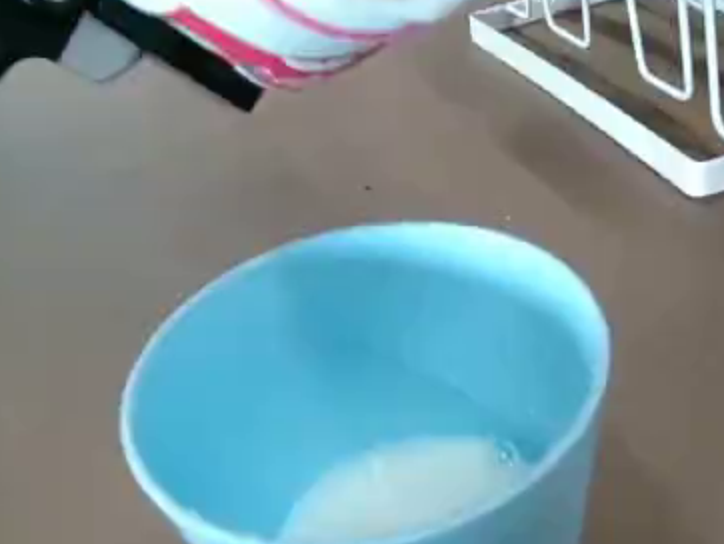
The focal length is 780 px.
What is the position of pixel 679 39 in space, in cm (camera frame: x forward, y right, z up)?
(41.1, 17.0, 12.5)

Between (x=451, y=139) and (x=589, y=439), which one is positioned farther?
(x=451, y=139)

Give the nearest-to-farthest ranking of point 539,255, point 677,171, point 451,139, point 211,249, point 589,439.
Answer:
point 589,439
point 539,255
point 677,171
point 211,249
point 451,139

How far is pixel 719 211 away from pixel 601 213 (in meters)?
0.043

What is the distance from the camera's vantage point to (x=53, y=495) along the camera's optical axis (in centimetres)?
23.5

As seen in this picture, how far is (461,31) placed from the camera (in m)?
0.487

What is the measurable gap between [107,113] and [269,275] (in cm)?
37.6

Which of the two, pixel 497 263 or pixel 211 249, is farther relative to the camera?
pixel 211 249

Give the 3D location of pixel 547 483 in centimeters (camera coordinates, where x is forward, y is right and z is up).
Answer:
(10.1, 2.5, -2.9)

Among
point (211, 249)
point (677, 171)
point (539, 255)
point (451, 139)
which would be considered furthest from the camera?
point (451, 139)

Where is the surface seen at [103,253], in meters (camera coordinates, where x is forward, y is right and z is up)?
(0.351, -0.110, 0.007)

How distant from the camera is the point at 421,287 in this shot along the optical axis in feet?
0.503

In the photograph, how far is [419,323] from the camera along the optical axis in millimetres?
157

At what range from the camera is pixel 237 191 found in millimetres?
373

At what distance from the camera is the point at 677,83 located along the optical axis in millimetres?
369

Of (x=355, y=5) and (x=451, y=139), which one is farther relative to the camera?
(x=451, y=139)

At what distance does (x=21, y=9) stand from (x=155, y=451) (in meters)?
0.097

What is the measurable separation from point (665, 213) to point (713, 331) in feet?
0.230

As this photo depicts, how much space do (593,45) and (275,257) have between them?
33.1cm

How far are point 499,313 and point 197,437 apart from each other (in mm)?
60

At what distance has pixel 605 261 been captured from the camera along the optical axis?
0.267 metres

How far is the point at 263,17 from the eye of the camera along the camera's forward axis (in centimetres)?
13.0

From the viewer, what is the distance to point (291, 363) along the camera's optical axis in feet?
0.521
